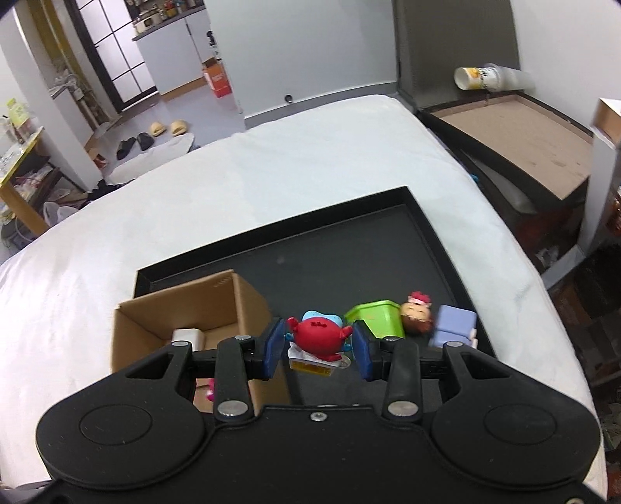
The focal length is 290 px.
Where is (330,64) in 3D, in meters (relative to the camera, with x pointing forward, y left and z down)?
(1.285, -0.064, -1.017)

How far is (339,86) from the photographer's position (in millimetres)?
1397

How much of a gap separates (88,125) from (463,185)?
3263mm

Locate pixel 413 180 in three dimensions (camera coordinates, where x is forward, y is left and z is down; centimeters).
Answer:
(41.3, -14.3, -11.7)

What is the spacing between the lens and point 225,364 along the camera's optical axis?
7.9 centimetres

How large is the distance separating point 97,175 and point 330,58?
5.348 feet

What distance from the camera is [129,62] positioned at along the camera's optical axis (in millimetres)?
1960

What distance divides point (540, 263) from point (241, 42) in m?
1.516

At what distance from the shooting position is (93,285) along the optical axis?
42.5cm

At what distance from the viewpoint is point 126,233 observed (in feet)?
1.584

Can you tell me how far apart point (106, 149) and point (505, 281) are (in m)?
2.719

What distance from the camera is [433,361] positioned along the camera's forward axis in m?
0.085

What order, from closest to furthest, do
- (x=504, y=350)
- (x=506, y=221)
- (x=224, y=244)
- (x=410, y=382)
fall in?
(x=410, y=382) < (x=504, y=350) < (x=224, y=244) < (x=506, y=221)

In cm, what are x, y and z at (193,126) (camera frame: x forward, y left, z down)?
(163.3, 81.6, -85.5)

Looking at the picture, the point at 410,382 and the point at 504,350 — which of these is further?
the point at 504,350

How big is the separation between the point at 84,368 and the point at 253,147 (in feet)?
1.688

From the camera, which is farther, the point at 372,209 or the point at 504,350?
the point at 372,209

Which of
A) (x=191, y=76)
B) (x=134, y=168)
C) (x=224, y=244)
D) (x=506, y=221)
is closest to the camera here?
(x=224, y=244)

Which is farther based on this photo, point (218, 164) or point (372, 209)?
point (218, 164)

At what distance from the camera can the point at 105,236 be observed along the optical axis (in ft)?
1.628

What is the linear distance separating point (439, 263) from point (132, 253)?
0.497 meters

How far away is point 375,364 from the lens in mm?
93

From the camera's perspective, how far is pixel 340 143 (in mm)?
495
